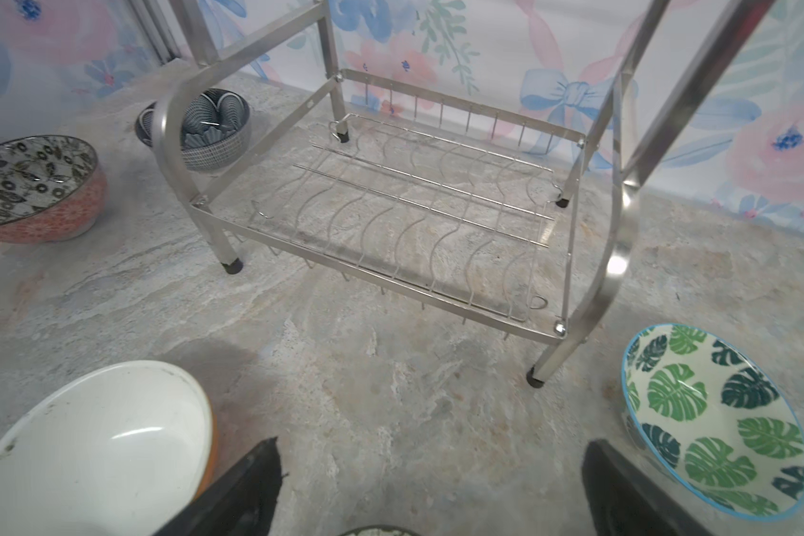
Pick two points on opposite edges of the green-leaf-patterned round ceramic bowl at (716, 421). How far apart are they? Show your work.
Physical size ≈ 10.0 cm
Edge pixels: (669, 470), (764, 374)
Apparent size = √((764 - 669)² + (470 - 374)²) = 135 px
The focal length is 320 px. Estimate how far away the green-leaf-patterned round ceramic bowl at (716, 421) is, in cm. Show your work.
Distance from the camera = focal length · physical size / apparent size = 320 · 10.0 / 135 = 23.7 cm
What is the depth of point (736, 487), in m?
0.221
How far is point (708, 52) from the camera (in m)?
0.150
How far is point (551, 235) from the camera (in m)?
0.384
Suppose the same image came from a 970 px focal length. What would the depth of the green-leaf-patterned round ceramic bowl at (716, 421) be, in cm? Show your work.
Distance from the camera = focal length · physical size / apparent size = 970 · 10.0 / 135 = 71.9 cm
